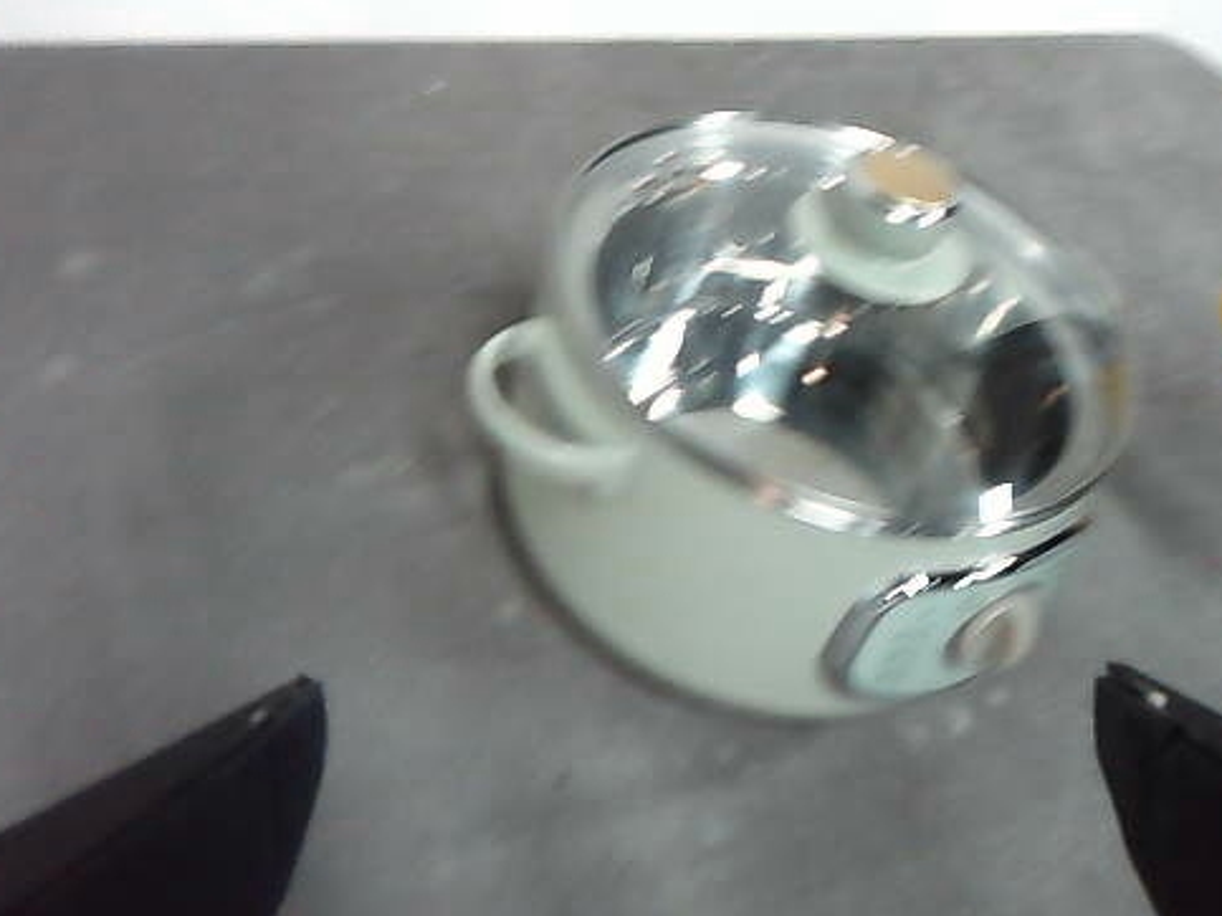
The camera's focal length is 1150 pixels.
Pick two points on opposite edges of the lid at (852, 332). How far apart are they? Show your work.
Actual size: about 23.1 cm
Edges: (599, 156), (1079, 489)
Apparent size = sqrt((1079 - 599)^2 + (489 - 156)^2) = 584 px
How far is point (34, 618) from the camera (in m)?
0.430
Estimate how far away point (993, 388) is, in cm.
52.5
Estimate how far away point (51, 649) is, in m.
0.424
